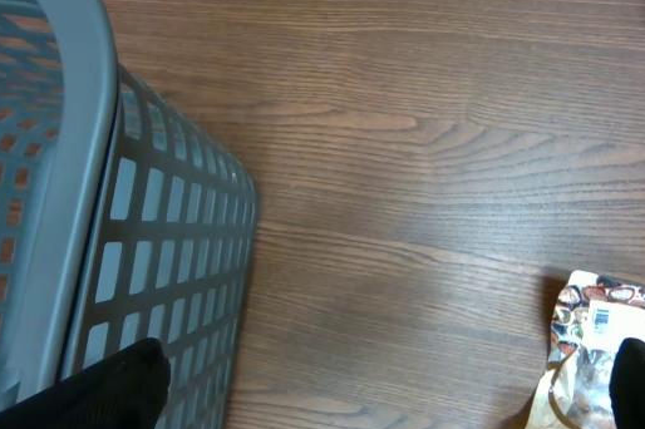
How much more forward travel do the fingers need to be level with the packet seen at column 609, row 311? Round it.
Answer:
approx. 8 inches
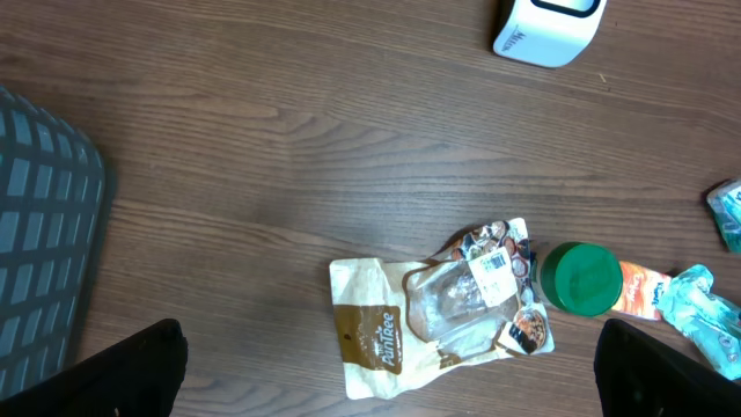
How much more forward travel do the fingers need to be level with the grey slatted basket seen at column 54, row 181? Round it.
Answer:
approx. 7 inches
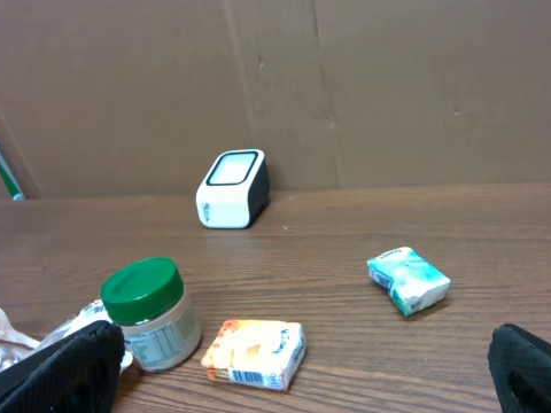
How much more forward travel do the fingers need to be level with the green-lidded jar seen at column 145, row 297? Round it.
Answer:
approx. 7 inches
